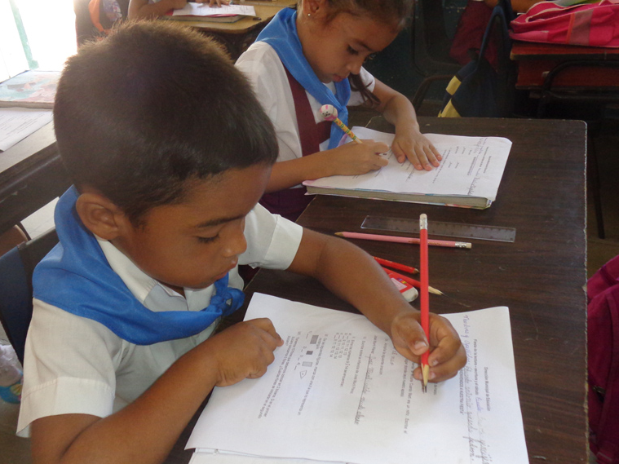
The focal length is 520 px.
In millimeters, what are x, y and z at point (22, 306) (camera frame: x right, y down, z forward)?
(-451, 117, 798)

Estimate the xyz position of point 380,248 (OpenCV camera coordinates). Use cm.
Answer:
(13, 3, 92)

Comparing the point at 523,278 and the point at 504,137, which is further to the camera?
the point at 504,137

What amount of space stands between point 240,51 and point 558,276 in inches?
90.7

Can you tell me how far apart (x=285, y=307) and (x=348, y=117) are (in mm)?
1136

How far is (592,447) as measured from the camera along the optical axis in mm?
1010

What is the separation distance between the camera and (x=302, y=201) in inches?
57.2

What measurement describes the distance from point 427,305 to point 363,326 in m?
0.11

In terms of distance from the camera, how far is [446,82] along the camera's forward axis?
3625 mm

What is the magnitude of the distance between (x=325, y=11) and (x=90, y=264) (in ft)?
2.84

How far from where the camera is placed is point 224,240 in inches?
27.2

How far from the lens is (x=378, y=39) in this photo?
1.23 metres

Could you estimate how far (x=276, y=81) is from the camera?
1.33 metres

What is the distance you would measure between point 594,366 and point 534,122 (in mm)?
645

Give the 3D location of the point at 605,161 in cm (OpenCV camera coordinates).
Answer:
(166, -39, 296)

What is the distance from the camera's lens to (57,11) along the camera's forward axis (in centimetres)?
419

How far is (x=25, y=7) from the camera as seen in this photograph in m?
3.92

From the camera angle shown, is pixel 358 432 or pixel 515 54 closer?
pixel 358 432

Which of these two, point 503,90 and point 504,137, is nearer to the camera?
point 504,137

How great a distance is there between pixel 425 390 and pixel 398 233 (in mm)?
372

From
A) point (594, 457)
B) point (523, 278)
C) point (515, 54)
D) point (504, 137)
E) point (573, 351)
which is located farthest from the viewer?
point (515, 54)

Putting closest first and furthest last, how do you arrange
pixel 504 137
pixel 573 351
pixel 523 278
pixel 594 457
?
pixel 573 351
pixel 523 278
pixel 594 457
pixel 504 137

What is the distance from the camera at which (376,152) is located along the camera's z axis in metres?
1.17
